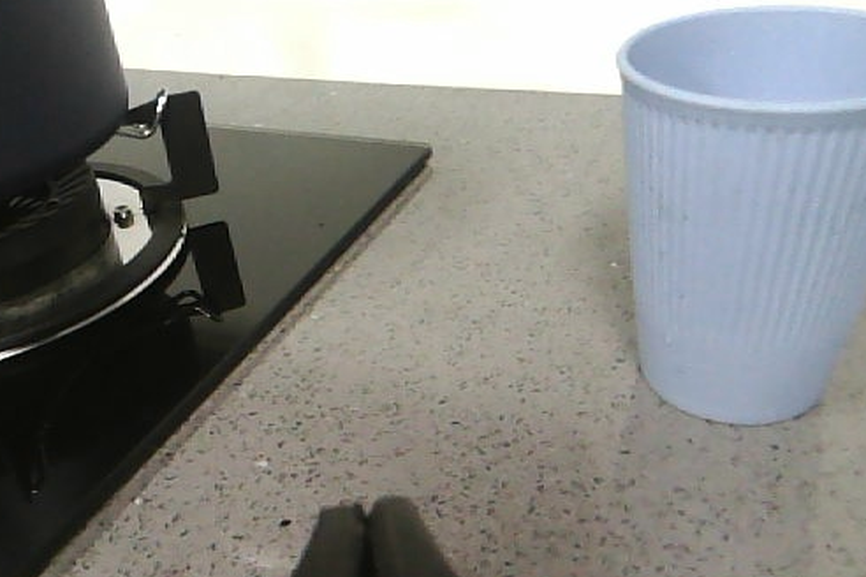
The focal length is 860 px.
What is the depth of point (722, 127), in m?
0.21
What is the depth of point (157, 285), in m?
0.36
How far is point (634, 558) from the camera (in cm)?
23.0
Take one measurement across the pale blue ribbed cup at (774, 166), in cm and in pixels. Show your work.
Real size ≈ 12.3 cm
Edges: (774, 7), (774, 421)
Size in the image = 421 − 7 = 414 px
